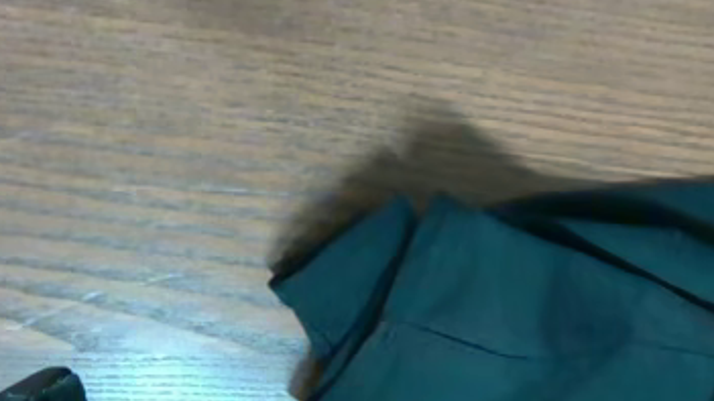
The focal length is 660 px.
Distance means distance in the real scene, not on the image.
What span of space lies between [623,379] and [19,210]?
287 millimetres

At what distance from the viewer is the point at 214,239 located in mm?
295

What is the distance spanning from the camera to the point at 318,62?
29.9 centimetres

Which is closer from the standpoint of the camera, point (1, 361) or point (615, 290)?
point (1, 361)

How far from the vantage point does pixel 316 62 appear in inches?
11.75

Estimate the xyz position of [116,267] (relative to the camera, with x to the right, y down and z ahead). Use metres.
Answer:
(-0.101, 0.028, 0.289)

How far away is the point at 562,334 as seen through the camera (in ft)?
1.004

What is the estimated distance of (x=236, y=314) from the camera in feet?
0.978

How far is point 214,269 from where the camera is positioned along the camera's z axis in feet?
0.970

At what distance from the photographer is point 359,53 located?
301mm

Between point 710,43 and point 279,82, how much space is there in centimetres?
22.4

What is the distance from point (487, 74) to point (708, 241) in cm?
14.6

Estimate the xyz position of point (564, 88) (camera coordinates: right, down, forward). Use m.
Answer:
(0.103, -0.055, 0.317)

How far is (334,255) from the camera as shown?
11.13 inches

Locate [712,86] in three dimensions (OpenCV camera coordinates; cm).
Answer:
(18.7, -6.0, 33.0)

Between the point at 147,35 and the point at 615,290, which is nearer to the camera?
the point at 147,35

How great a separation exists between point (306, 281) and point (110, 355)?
0.090 meters

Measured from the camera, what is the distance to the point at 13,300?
28.4 centimetres

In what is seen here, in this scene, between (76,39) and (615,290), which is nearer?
(76,39)

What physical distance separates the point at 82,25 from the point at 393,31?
134 mm

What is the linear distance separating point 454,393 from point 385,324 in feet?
0.159
